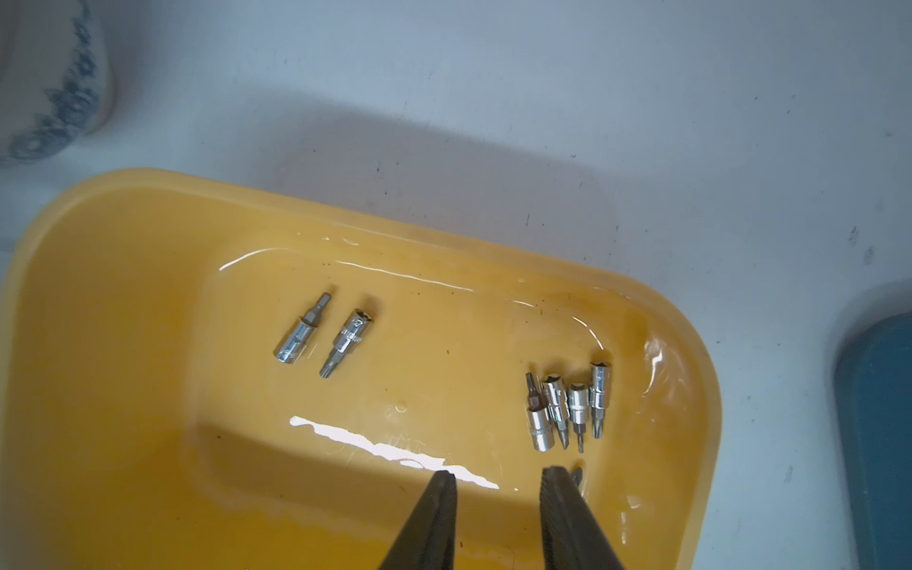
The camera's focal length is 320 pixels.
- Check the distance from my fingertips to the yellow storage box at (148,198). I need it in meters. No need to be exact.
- About 0.14m
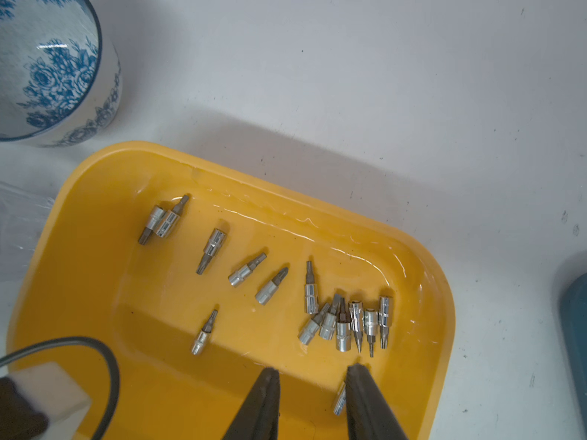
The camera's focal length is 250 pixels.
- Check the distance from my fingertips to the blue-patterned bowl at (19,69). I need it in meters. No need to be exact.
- About 0.30m
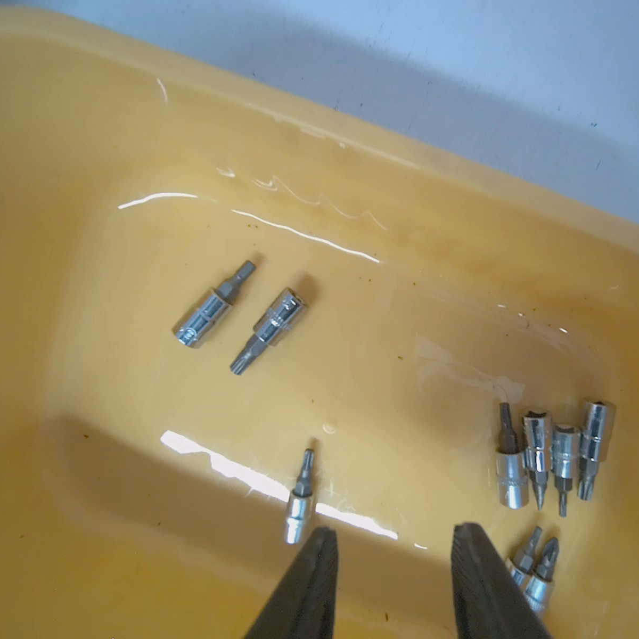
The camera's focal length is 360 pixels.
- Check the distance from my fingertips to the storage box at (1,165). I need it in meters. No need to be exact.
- About 0.15m
